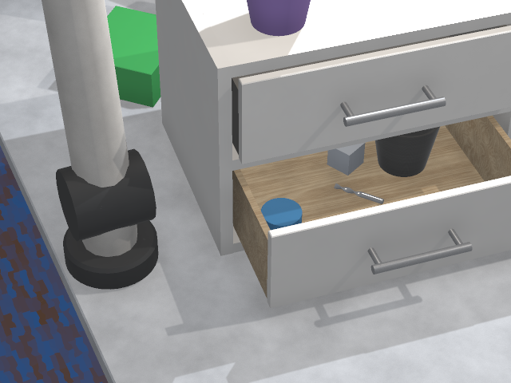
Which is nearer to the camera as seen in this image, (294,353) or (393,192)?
(294,353)

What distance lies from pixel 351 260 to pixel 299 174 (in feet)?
0.709

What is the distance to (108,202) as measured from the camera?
1421 mm

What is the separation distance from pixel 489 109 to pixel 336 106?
20.6 centimetres

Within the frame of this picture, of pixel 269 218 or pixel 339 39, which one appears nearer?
pixel 339 39

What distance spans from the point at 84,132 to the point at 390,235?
0.366 m

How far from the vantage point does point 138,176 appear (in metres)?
1.433

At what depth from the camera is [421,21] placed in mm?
1416

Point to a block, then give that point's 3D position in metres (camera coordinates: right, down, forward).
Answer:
(346, 158), at (0.117, -0.042, 1.604)

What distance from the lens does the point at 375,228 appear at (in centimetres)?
141.7

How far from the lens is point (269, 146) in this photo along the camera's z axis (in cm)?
142.9

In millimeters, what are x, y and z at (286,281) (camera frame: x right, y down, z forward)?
(35, 102, 1426)

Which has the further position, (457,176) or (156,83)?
(156,83)

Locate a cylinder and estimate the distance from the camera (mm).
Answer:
[281, 213], 1529 mm

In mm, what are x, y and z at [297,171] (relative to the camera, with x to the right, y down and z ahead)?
(54, -25, 1626)

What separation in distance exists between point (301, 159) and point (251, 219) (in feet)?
0.708

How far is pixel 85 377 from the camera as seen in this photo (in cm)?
243.7

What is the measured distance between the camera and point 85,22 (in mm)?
1323

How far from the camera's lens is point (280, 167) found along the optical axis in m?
1.633
